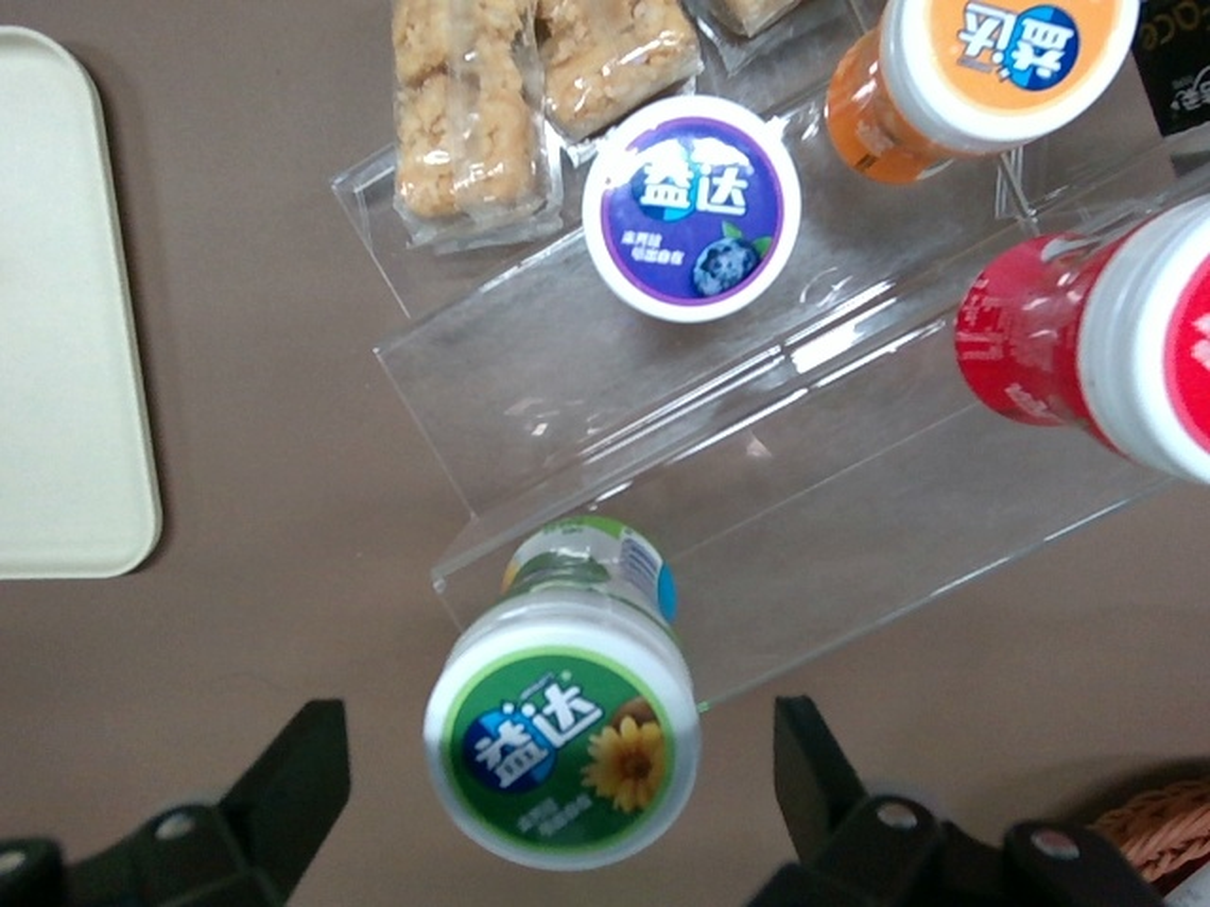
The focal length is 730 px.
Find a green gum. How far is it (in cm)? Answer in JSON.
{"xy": [562, 728], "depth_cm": 13.9}
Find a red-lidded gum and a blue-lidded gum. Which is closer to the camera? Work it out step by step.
Red-lidded gum: at (1116, 341), depth ≈ 12.8 cm
Blue-lidded gum: at (692, 205), depth ≈ 17.9 cm
Depths: 12.8 < 17.9
Answer: red-lidded gum
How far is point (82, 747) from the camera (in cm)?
41.3
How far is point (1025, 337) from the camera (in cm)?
16.5
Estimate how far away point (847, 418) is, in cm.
21.0
